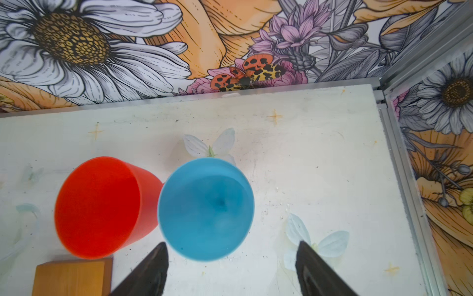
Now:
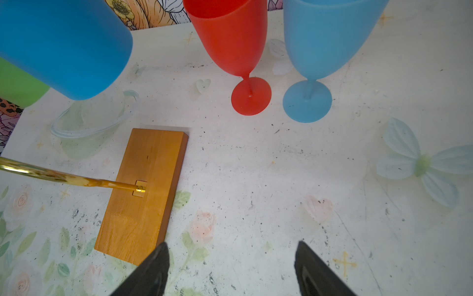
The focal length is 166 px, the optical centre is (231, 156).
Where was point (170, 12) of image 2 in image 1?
[65, 97]
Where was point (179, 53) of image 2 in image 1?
[86, 151]
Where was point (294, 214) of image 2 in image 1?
out of view
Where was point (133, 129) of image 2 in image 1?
[38, 267]
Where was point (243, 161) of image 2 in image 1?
[174, 277]
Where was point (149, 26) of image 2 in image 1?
[40, 107]
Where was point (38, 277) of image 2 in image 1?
out of view
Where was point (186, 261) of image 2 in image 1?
out of view
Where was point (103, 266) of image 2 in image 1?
out of view
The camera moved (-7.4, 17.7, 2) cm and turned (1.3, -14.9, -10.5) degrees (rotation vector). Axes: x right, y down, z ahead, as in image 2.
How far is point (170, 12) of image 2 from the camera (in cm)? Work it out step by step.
Same point in image 1: (65, 97)
Lens distortion: small, but non-square pixels can throw off triangulation
Depth by eye ≈ 42.2 cm
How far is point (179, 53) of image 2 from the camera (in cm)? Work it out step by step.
Same point in image 1: (86, 151)
Lens distortion: small, but non-square pixels can throw off triangulation
Depth by eye ≈ 38.8 cm
